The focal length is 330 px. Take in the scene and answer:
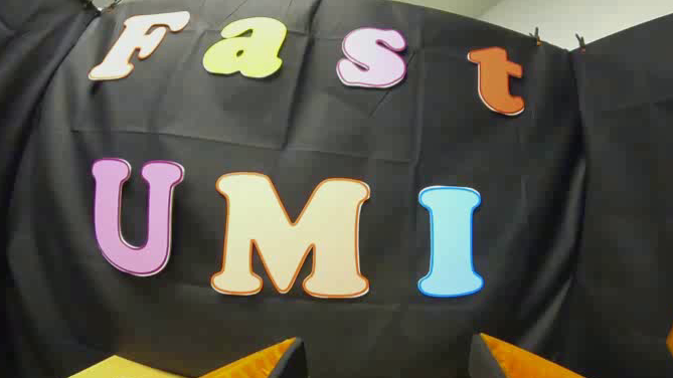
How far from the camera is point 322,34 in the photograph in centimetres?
74.6

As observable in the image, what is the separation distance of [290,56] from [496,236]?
0.69 meters

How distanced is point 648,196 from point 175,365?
4.192 feet

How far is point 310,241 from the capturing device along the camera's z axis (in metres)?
0.62

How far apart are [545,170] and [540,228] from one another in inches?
7.26

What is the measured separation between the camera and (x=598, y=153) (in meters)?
0.70

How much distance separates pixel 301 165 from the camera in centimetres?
65.9

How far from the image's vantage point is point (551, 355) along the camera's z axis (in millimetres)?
626

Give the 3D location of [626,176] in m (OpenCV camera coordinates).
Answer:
(0.779, -0.054, 0.613)

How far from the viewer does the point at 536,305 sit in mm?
637

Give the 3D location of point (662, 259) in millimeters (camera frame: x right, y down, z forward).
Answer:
(782, 189, 459)

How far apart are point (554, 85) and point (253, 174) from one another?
91.6cm

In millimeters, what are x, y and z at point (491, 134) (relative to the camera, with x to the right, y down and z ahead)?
(385, -163, 734)

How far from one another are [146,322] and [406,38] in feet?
3.37

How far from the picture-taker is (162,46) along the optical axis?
2.264 feet

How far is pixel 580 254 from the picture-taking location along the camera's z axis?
66.3cm

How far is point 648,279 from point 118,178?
1.28 m

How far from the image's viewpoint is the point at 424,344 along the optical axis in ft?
1.99
